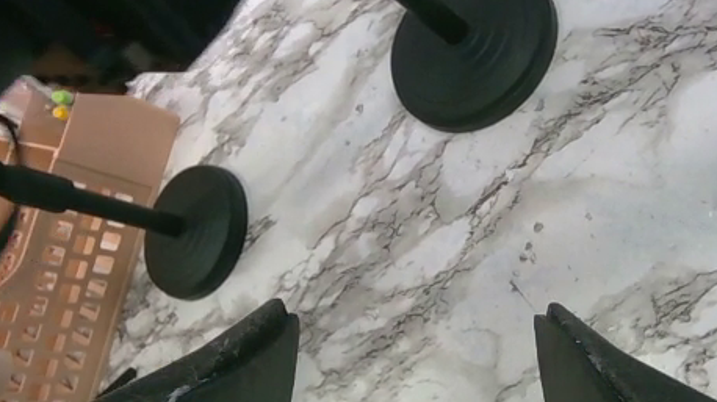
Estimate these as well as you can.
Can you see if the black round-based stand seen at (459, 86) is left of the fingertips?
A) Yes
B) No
B
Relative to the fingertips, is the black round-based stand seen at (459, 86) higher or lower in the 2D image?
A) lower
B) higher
B
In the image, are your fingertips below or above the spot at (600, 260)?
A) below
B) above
A
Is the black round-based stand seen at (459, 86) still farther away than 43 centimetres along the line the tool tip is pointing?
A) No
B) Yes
A
